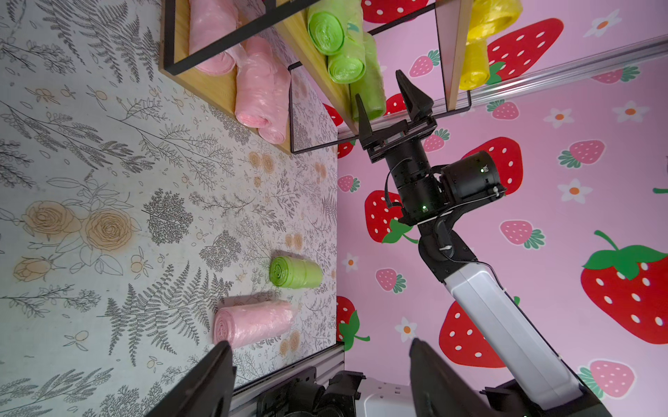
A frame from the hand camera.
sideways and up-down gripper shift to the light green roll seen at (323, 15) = left by 0.2cm; up by 16.0cm
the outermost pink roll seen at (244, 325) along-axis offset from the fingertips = 15.9cm
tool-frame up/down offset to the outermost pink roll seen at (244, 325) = down by 17.9cm
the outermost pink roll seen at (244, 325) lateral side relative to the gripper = left
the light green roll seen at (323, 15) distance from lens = 26.6cm
